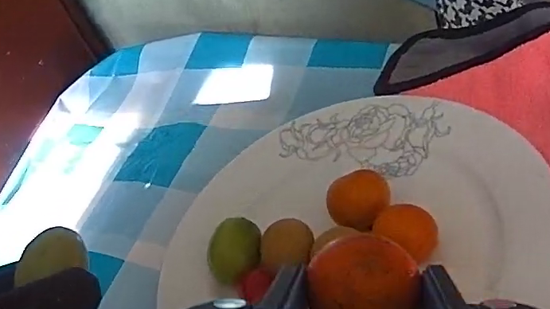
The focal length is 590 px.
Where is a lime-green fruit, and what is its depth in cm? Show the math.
Location: (238, 241)
Opposite edges: (232, 284), (235, 218)
Apparent size = √((235 − 232)² + (284 − 218)²) = 66 px
Real size ≈ 3.3 cm
Depth = focal length × real size / apparent size = 590 × 3.3 / 66 = 29.5 cm
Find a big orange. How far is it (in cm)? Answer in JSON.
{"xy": [361, 284], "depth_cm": 13.2}
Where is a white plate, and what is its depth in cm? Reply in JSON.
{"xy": [450, 158], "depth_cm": 30.7}
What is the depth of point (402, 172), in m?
0.32
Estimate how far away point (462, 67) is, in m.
0.34
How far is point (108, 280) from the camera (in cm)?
32.3
